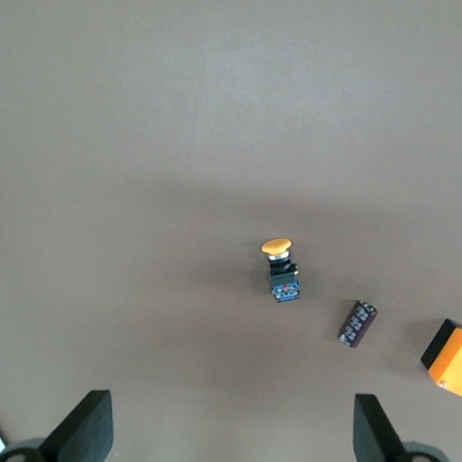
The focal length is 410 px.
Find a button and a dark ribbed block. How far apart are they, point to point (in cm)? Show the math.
Button: pixel (283, 272), depth ≈ 54.5 cm
Dark ribbed block: pixel (357, 322), depth ≈ 56.8 cm
Offset across the image ≈ 12.5 cm
Depth offset = 56.8 - 54.5 = 2.3 cm
Straight-line distance = sqrt(offset across the image^2 + depth offset^2) = sqrt(12.5^2 + 2.3^2) = 12.7 cm
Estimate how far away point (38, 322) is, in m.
0.595
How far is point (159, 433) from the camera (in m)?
0.648
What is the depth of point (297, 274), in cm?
57.4
